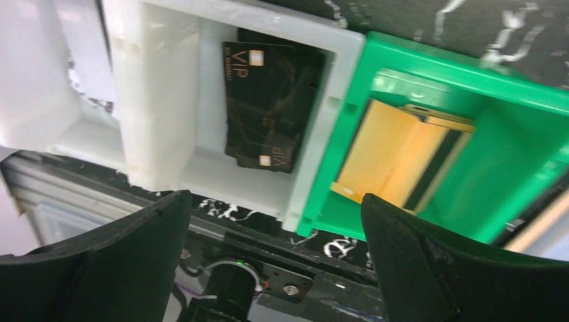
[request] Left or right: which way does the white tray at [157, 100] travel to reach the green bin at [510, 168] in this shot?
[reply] right
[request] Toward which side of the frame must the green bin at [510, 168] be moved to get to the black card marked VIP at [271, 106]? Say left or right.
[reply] left
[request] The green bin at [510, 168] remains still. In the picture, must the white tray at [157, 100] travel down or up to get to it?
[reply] down
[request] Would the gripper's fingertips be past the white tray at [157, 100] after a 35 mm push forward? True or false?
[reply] false
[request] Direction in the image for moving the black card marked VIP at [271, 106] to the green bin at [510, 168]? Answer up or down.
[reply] down
